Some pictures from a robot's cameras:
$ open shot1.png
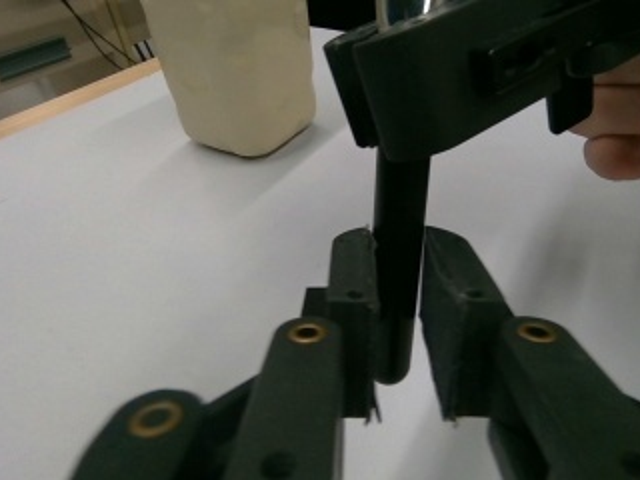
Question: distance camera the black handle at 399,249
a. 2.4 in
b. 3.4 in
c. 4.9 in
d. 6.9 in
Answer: b

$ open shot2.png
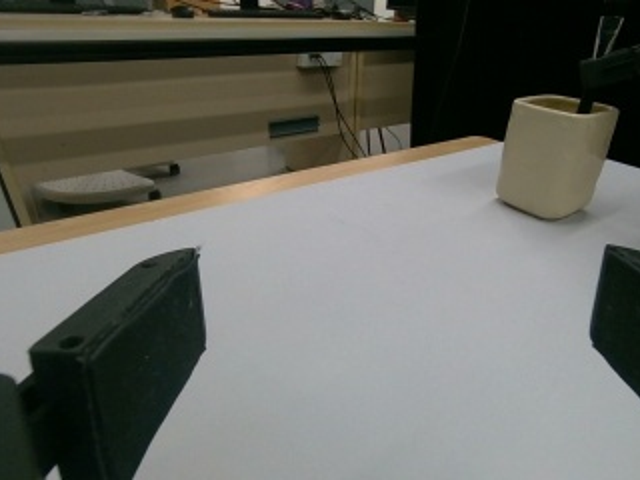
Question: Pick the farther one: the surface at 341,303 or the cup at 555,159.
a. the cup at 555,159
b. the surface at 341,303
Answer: a

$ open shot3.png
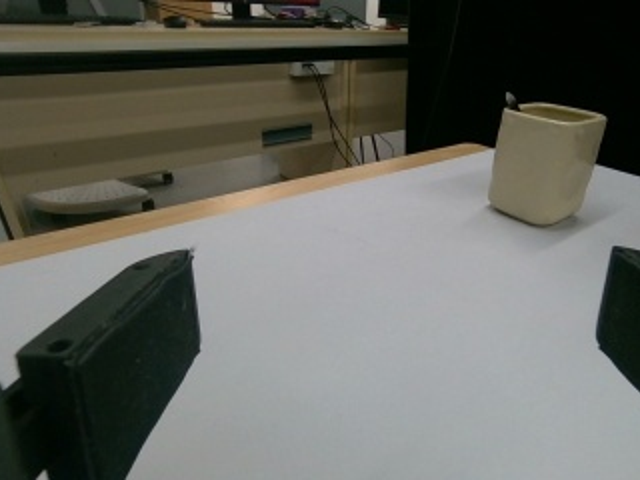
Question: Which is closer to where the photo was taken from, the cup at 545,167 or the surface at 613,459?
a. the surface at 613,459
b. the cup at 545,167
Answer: a

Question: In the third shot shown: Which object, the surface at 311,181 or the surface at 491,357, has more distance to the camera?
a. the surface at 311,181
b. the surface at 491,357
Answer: a

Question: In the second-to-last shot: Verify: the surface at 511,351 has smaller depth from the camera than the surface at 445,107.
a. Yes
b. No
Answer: a

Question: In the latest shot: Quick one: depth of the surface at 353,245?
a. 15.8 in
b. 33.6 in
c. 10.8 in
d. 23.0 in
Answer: a

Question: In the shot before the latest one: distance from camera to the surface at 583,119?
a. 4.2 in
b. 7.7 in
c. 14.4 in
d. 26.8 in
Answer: c

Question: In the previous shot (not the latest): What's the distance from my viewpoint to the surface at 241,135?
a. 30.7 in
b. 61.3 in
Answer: b

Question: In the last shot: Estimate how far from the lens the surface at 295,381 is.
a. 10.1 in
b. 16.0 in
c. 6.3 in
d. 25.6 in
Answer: a

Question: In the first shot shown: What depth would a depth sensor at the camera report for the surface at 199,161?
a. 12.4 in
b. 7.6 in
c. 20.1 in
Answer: a

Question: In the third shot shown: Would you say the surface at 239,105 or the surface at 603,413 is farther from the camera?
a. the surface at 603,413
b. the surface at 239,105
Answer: b

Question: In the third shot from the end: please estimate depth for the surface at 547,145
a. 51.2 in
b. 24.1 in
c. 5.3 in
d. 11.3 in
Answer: d

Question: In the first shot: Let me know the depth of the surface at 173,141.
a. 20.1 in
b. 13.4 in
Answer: b

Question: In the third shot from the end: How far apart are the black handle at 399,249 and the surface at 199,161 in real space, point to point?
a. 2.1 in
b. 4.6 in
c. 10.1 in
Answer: c

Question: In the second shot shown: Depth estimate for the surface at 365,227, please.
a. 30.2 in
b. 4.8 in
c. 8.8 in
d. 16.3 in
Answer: d

